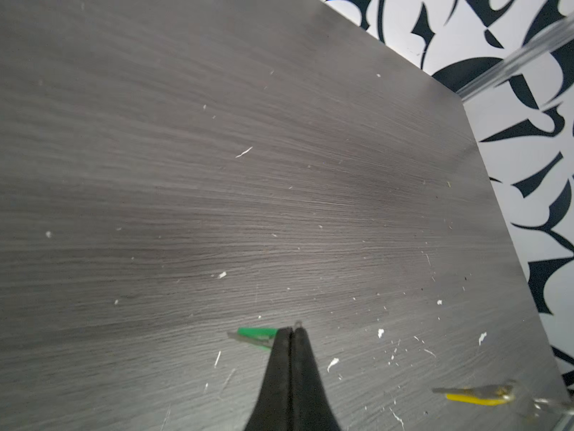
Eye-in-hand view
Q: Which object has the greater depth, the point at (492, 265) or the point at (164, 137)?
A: point at (492, 265)
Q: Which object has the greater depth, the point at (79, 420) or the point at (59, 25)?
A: point at (59, 25)
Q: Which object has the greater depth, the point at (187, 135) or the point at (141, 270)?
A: point at (187, 135)
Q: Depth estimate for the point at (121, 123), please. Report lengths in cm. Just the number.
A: 19.6
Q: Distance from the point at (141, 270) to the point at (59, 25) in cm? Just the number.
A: 19.9
